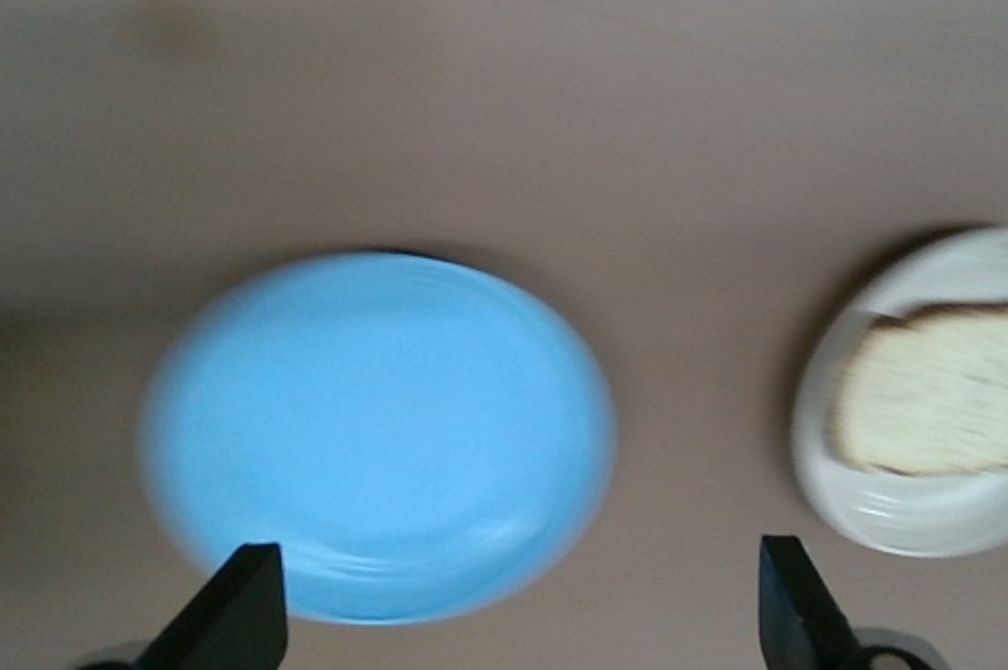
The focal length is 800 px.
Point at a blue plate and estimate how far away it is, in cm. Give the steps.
Position in the image: (390, 416)
Edge pixels: (143, 439), (611, 439)
Span in the image = 611 - 143 = 468 px
True span ≈ 22.3 cm
Depth = focal length × true span / span in the image = 800 × 22.3 / 468 = 38.1 cm
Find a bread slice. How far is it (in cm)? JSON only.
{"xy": [951, 389], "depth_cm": 42.9}
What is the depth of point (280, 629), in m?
0.15
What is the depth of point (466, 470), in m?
0.40
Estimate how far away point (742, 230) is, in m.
0.39
